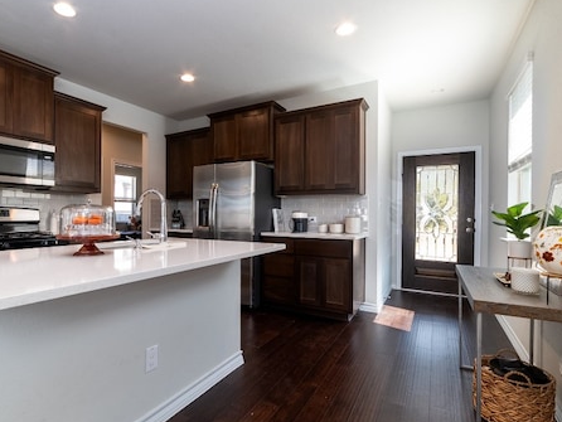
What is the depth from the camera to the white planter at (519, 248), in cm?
178.4
